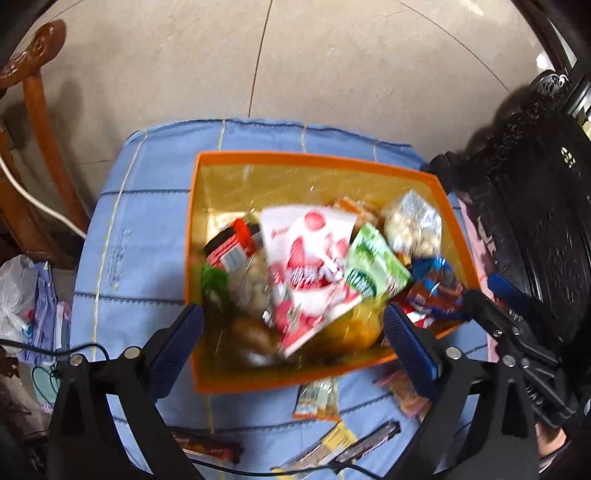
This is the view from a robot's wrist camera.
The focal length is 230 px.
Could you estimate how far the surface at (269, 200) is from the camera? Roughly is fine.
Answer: 0.29 meters
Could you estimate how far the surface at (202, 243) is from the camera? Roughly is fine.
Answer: 0.23 meters
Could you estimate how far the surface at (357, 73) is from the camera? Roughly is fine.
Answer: 0.28 meters
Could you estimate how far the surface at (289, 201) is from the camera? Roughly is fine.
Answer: 0.31 meters
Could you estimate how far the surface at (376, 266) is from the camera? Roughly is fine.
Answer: 0.23 meters
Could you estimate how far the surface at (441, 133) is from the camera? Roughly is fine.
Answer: 0.38 meters
